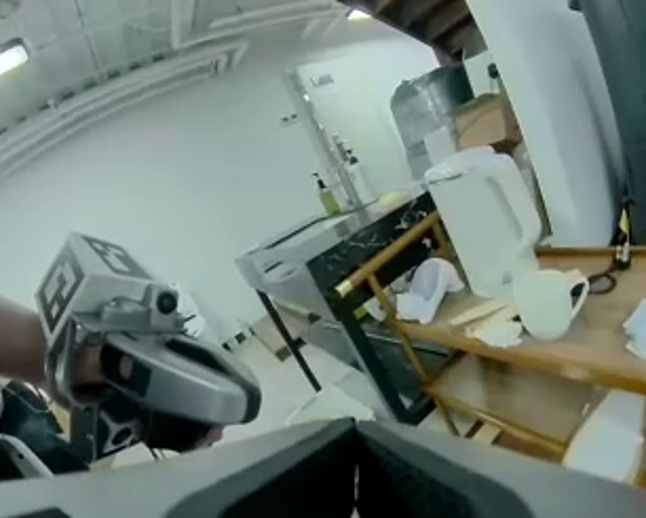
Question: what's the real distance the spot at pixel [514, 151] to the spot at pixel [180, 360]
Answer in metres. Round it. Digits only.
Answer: 1.43

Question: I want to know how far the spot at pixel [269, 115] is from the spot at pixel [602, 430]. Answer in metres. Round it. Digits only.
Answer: 3.39

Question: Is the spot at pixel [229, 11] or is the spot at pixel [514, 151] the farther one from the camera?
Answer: spot at pixel [229, 11]

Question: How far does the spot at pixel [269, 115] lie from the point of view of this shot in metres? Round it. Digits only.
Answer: 3.10

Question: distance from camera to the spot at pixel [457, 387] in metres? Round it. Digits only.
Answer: 0.68

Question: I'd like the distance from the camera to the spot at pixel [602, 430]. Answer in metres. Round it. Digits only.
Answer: 0.34

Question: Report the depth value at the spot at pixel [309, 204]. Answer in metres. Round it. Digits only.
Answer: 3.24

